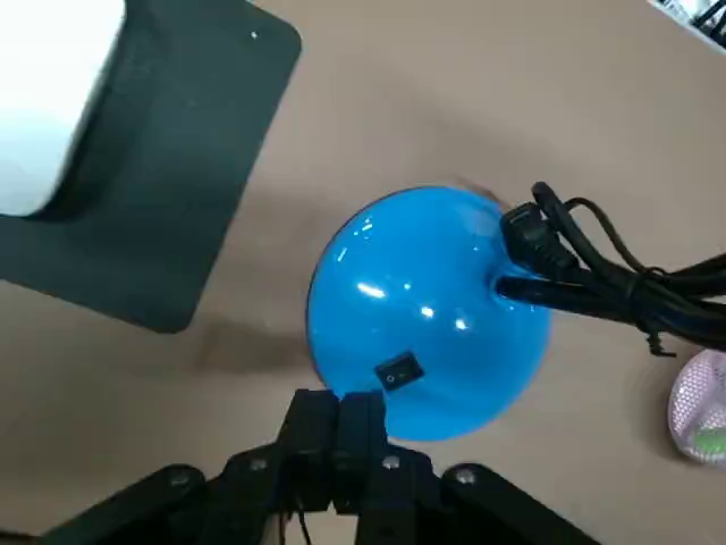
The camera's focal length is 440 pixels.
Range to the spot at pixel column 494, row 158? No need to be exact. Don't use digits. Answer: Twenty-four centimetres
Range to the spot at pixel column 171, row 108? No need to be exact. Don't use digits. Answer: Twenty centimetres
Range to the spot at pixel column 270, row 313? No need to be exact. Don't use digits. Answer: Twenty-two centimetres
